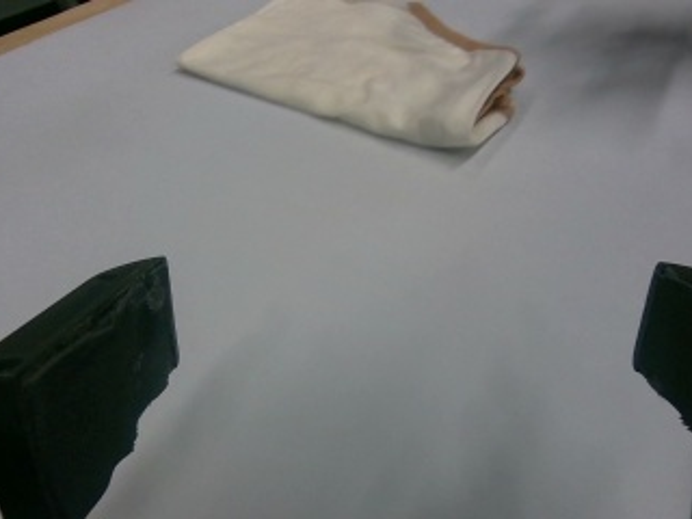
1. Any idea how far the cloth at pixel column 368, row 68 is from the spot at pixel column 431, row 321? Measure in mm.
198mm
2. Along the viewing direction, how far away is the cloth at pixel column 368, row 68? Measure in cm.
31.2cm
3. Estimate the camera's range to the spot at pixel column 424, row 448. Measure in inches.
6.0in
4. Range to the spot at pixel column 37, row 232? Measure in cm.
23.6cm
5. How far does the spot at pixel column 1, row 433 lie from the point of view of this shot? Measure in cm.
5.8cm
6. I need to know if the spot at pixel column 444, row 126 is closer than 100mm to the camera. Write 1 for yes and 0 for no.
0
